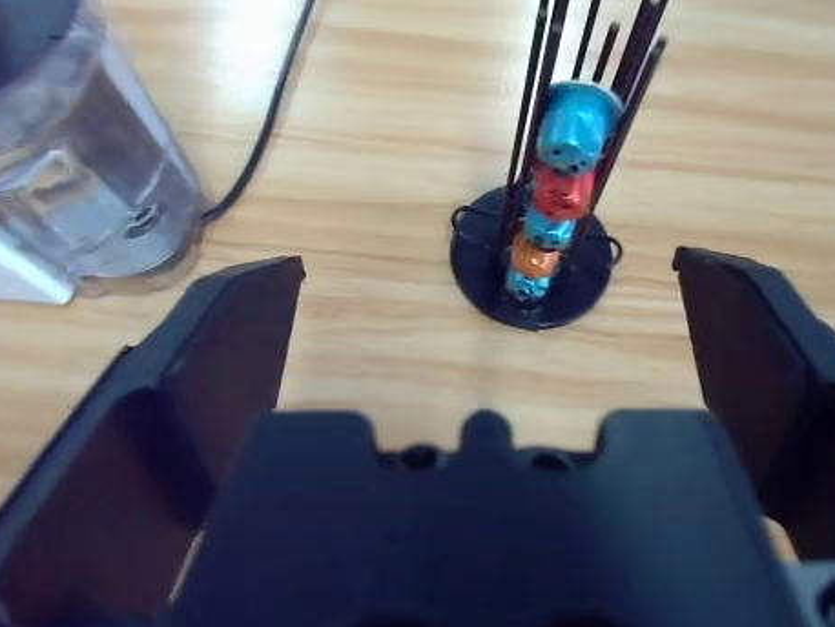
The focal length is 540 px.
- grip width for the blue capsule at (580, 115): 2.5 cm
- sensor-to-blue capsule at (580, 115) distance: 20.5 cm
